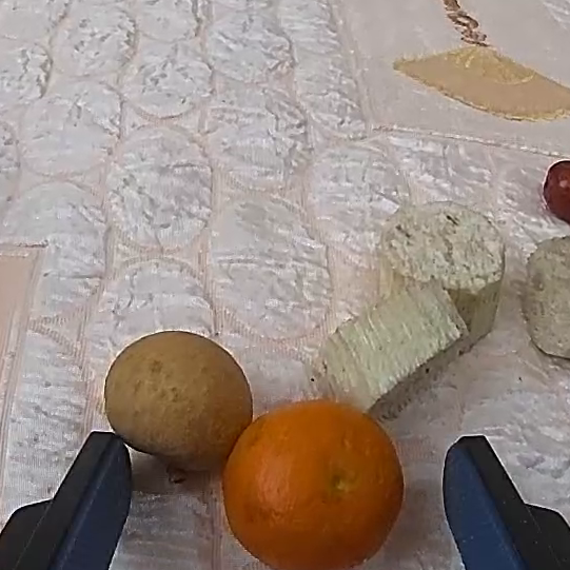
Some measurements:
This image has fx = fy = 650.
Q: The orange at (313, 478): how wide? (Unit: mm) Roughly is fine. Digits only.
A: 30
Q: Give the depth of the orange at (313, 478) relative to the camera. (Unit: mm) Roughly is fine. Digits only.
A: 102
Q: how far away is the orange at (313, 478) from the tan round fruit at (178, 397)
(Unit: mm) Roughly is fine. Digits only.
A: 28
